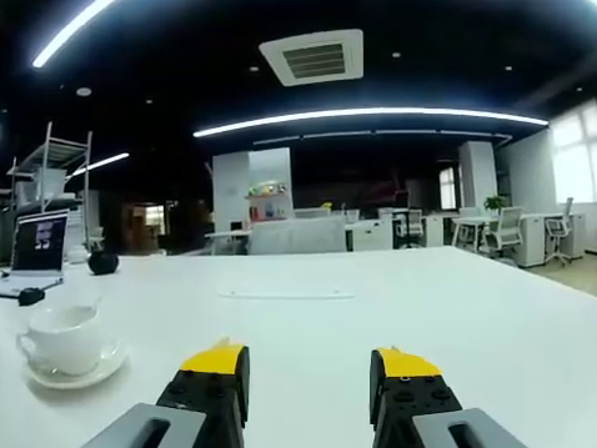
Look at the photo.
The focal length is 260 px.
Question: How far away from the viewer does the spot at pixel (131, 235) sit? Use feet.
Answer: 15.7 feet.

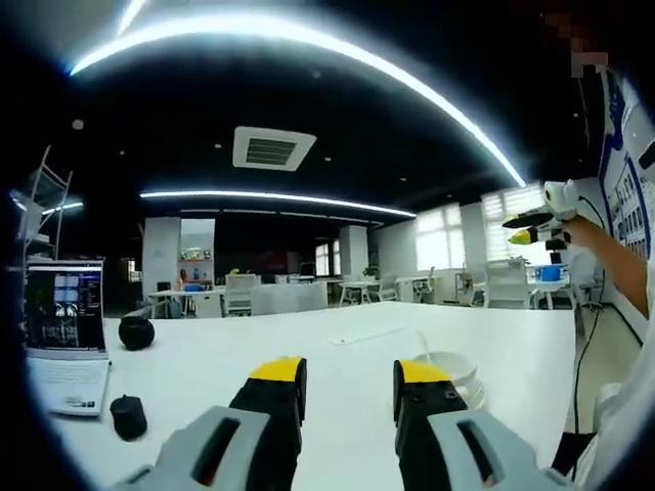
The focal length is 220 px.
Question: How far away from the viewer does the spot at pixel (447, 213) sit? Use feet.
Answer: 15.3 feet.

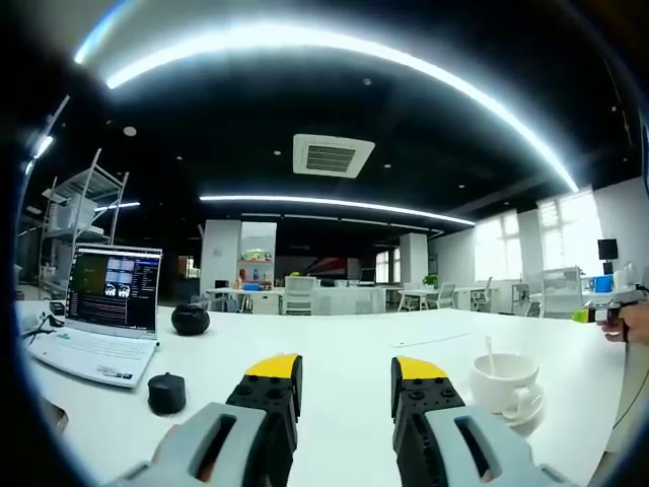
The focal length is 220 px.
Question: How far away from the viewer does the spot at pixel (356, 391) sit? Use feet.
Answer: 1.0 feet.

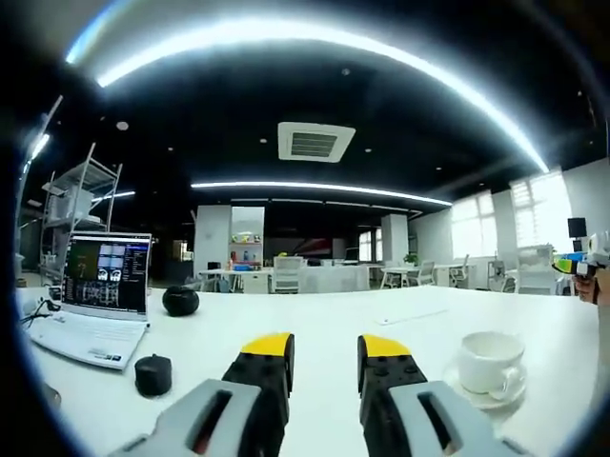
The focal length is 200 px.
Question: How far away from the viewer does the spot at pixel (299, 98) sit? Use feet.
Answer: 5.8 feet.

